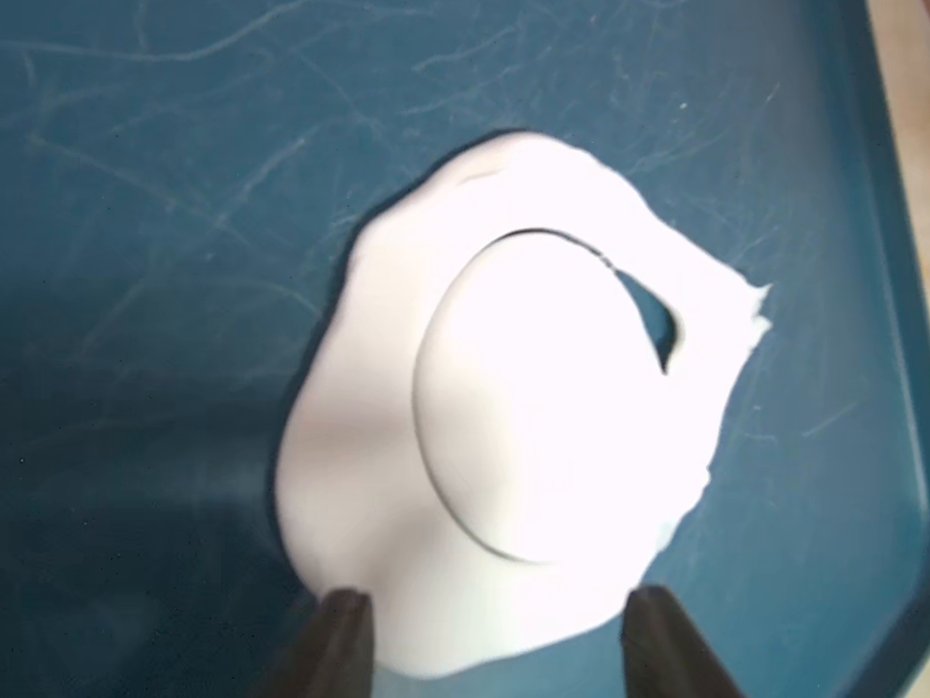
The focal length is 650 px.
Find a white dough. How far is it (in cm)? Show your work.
Position in the image: (497, 450)
Endpoints: (408, 673), (607, 168)
Apparent span = sqrt((607 - 408)^2 + (673 - 168)^2) = 543 px
Actual span ≈ 10.4 cm
Distance from the camera = focal length * actual span / apparent span = 650 * 10.4 / 543 = 12.4 cm
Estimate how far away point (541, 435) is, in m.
0.130
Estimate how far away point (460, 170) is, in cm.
12.9
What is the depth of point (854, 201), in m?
0.230
